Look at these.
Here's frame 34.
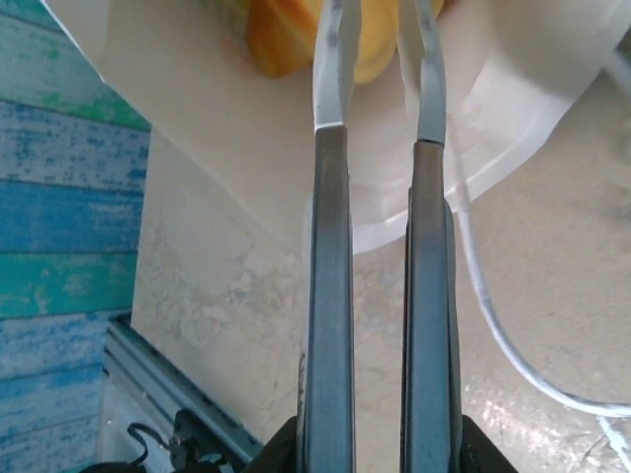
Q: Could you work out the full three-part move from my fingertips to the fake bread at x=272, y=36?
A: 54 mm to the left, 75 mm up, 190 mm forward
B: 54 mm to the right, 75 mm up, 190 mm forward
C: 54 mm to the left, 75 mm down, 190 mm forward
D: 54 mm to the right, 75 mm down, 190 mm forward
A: A
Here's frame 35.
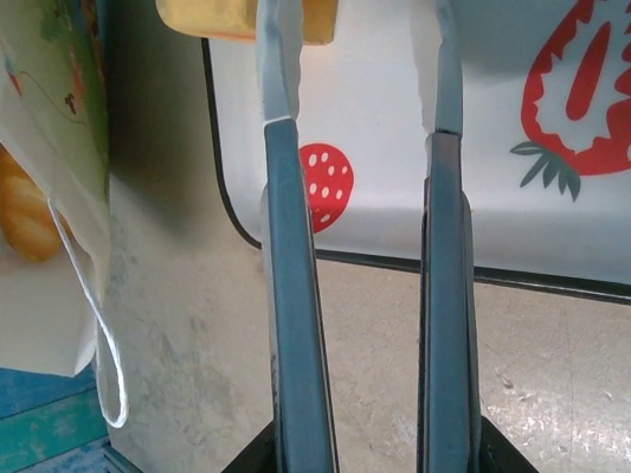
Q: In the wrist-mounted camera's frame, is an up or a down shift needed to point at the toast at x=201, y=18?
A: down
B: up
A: B
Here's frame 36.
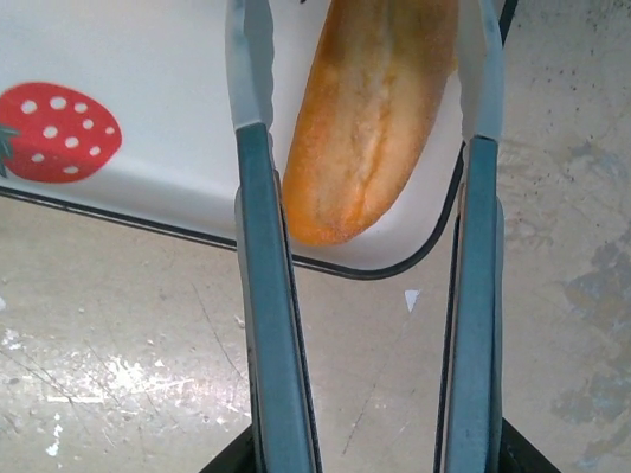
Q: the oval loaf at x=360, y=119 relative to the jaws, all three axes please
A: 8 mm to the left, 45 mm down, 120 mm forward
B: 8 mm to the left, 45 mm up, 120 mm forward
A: B
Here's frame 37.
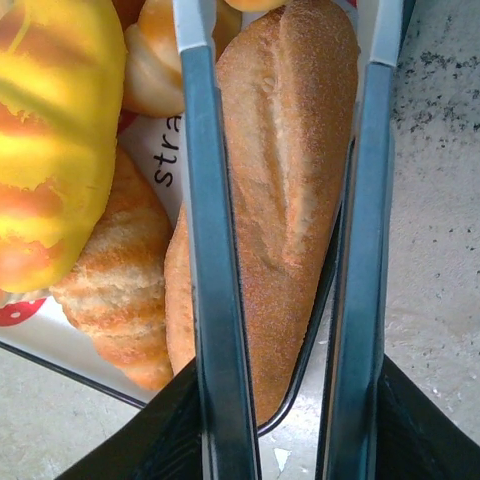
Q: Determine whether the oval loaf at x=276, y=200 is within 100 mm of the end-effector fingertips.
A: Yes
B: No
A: A
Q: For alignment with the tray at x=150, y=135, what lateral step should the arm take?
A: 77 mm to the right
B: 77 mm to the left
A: B
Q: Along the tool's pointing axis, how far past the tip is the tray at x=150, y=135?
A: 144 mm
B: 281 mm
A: A
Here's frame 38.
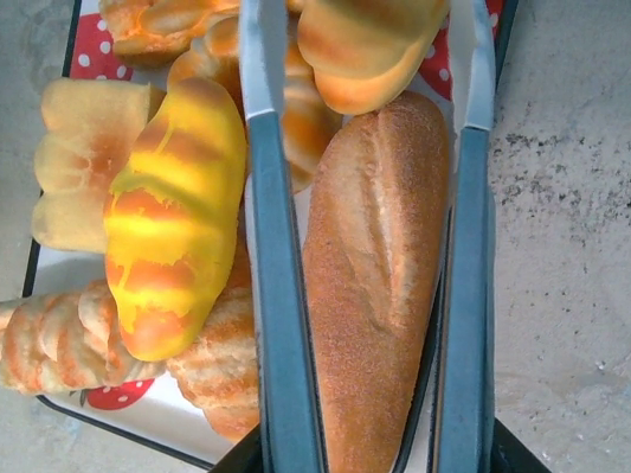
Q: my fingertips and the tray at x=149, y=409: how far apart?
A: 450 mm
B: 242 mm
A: B
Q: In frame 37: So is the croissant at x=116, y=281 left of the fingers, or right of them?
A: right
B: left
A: B
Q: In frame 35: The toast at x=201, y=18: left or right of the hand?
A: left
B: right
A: A
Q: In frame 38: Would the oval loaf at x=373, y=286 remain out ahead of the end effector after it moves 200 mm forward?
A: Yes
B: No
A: B
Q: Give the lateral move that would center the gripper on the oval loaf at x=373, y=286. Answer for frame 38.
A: 3 mm to the left
